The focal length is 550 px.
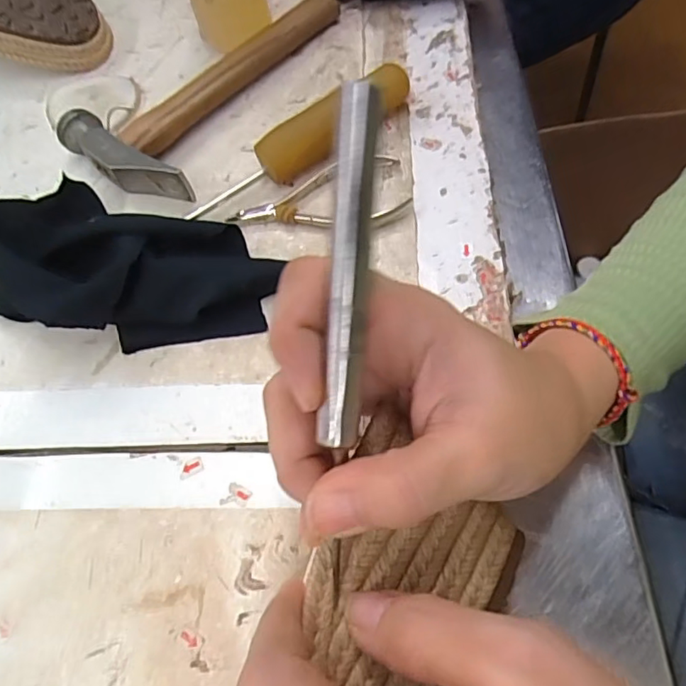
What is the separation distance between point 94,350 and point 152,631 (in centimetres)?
13.6

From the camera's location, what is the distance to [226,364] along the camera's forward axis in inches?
10.85

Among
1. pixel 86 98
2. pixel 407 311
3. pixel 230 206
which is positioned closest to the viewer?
pixel 407 311

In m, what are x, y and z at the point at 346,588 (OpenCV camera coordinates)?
(0.001, 0.075, 0.172)

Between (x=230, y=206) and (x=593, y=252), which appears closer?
(x=230, y=206)

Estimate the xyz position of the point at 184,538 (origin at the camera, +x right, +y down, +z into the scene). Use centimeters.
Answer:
(-6.6, 8.2, 24.0)

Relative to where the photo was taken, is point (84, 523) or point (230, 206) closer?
point (84, 523)

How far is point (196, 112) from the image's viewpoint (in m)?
0.34

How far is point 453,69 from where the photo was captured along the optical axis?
1.163 ft

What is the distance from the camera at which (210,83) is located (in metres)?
0.34

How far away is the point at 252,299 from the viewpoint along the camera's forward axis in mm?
279

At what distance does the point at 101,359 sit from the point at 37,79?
23.2 cm

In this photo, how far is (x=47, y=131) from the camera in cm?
36.4

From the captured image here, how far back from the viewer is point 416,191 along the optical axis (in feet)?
1.01

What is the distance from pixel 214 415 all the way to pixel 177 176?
13.8 centimetres

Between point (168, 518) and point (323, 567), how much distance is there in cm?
9.9

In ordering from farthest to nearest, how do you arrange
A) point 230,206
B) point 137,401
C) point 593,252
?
point 593,252
point 230,206
point 137,401

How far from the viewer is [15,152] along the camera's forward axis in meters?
0.36

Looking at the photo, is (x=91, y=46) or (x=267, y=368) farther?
(x=91, y=46)

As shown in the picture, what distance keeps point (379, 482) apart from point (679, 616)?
0.30m

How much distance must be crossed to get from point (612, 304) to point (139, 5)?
0.41m

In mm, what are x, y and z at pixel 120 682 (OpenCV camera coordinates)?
(-83, 127, 218)

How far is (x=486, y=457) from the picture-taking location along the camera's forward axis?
6.21 inches
